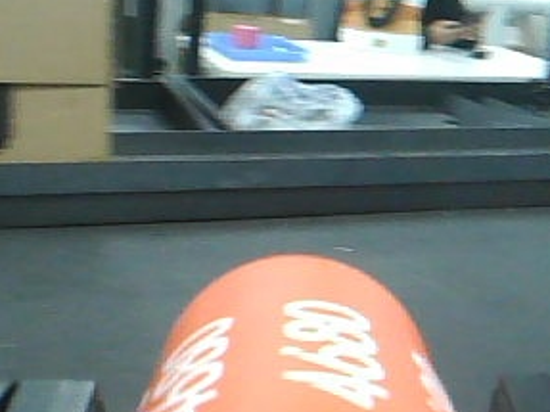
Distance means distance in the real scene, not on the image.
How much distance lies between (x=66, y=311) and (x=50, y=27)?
321 mm

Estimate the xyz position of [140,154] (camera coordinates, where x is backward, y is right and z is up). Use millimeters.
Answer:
(-1291, -183, 71)

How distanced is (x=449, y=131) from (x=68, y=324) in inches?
32.21

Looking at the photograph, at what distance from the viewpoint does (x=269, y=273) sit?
21.2 cm

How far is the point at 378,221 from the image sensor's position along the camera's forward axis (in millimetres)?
1188

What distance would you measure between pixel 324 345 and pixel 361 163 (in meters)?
1.012

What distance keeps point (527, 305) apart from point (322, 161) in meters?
0.313

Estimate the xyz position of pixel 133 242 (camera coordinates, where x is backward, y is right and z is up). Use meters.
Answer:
(-1.054, -0.158, -0.040)

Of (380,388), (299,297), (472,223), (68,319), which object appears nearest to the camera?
(380,388)

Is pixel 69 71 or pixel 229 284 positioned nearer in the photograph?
pixel 229 284

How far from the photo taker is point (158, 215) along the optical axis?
3.654 feet

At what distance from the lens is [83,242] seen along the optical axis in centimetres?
104.8

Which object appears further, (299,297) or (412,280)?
(412,280)

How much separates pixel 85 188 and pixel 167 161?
99mm

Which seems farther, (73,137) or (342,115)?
(342,115)

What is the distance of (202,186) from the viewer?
1125mm

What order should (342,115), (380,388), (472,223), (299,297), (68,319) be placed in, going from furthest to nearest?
(342,115) > (472,223) > (68,319) > (299,297) > (380,388)

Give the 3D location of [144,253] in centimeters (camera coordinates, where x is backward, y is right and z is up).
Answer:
(-102.6, -14.1, -5.2)

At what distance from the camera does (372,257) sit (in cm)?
107.5

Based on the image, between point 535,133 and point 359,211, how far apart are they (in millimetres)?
463

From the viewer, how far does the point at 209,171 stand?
3.671 feet

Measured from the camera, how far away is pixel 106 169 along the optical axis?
1086 millimetres

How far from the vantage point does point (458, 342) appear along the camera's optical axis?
89.7 cm
